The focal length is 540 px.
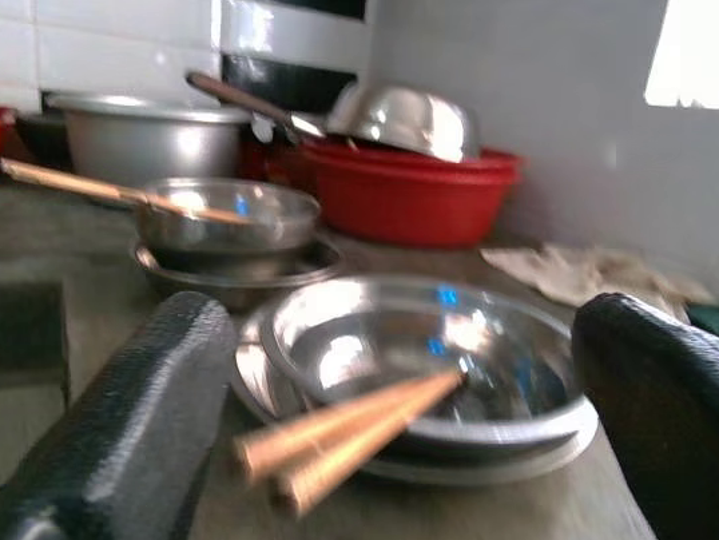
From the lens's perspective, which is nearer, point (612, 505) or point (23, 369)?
point (612, 505)

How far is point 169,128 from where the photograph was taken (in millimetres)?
613

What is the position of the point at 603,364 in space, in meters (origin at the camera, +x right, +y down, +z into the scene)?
(0.040, 0.015, 0.089)

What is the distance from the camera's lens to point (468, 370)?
0.311 metres

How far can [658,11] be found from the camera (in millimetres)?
601

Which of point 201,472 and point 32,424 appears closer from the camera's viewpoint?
point 201,472

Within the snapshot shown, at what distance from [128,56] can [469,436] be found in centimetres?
91.6

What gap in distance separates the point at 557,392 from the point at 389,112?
444mm

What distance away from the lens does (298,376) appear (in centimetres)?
22.0

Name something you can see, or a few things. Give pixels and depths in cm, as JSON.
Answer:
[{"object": "chopsticks", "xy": [360, 436], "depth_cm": 15.9}]

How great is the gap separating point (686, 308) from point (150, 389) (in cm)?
55.5

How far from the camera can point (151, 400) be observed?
63 mm

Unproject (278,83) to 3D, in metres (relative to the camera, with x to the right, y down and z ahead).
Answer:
(-0.150, -0.348, 1.010)

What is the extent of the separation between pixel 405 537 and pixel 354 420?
0.243 ft

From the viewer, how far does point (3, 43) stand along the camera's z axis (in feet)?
2.682

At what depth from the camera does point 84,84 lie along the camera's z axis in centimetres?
87.9

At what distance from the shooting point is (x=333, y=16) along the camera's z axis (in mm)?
1016

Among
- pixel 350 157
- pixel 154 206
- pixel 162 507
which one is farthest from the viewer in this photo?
pixel 350 157
